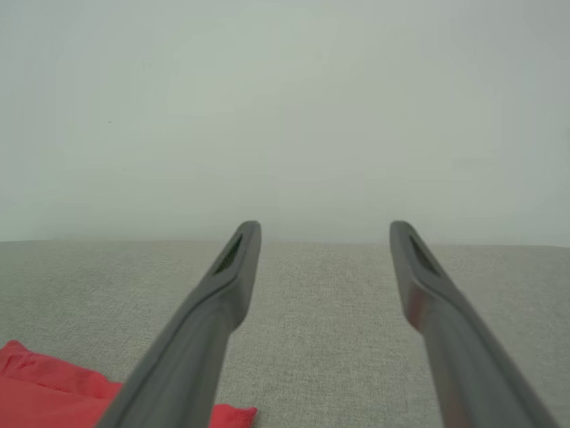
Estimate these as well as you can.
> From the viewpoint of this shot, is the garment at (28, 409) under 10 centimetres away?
no
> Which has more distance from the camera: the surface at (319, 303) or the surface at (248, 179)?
the surface at (248, 179)
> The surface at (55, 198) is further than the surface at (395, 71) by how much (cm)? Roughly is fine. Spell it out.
twenty-six centimetres
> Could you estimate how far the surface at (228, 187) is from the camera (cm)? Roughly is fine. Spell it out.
sixty-six centimetres
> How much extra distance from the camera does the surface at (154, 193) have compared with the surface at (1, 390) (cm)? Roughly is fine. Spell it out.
forty-three centimetres
